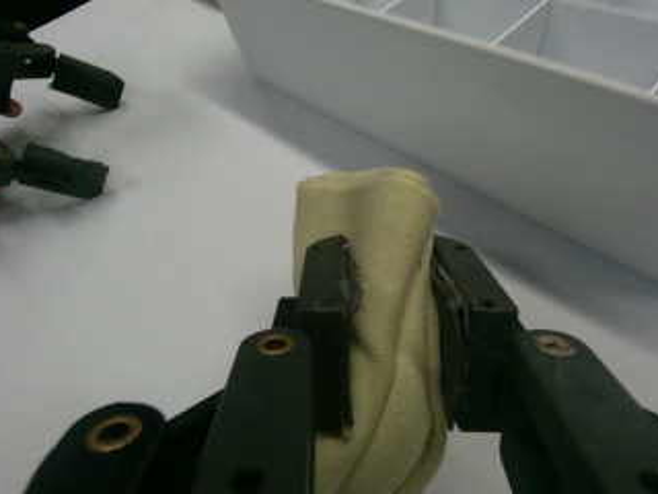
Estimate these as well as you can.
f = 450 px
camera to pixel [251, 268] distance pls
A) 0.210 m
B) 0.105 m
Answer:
A)
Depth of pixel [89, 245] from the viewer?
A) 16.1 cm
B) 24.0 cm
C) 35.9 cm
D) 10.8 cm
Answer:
B)
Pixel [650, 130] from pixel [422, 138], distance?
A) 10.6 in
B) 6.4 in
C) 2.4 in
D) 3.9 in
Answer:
D)
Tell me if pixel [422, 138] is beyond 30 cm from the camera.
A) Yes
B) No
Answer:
B)
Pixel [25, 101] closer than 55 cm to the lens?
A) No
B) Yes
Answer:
B)
